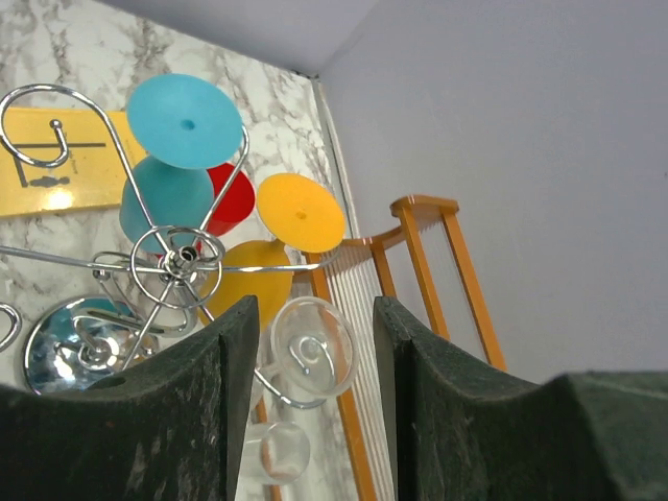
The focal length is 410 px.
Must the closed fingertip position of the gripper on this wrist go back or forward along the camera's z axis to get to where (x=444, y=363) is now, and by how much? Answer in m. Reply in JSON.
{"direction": "back", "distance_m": 0.064}

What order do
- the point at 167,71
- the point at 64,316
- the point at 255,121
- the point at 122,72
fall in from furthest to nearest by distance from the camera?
the point at 255,121 > the point at 167,71 > the point at 122,72 > the point at 64,316

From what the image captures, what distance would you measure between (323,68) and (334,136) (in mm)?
190

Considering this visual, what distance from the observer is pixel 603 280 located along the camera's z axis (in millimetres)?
505

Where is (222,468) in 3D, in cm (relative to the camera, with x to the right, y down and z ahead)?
(-2.7, 5.1, 9.6)

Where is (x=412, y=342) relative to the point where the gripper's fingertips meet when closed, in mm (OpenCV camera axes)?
(25, 3, -52)

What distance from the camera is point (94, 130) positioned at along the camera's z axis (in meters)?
0.571

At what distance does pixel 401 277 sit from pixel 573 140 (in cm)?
33.0

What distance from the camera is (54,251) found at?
50.2 centimetres

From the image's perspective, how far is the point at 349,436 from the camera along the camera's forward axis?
1.568 feet

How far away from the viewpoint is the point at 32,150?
0.514m

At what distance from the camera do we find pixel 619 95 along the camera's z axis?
49.9 centimetres

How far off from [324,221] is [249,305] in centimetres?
19.7

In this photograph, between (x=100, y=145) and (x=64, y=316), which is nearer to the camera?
(x=64, y=316)

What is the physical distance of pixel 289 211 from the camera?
0.315 meters

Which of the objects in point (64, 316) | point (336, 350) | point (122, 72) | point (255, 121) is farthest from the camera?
point (255, 121)

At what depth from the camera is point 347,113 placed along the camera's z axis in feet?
2.963

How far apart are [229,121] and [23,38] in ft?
1.658

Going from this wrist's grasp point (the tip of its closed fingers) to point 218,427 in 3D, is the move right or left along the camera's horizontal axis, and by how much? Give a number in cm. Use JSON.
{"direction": "left", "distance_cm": 2.0}

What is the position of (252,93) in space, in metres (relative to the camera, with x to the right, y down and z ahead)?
(-0.166, -0.314, 0.808)

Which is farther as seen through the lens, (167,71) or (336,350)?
(167,71)

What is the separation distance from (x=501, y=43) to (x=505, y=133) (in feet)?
0.464

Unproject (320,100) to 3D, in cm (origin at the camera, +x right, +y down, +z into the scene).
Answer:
(-3.5, -34.9, 94.3)

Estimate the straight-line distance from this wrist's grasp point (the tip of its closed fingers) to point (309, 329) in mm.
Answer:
142

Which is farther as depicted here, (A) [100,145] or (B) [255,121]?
(B) [255,121]

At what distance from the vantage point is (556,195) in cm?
55.3

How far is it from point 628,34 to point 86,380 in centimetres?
75.7
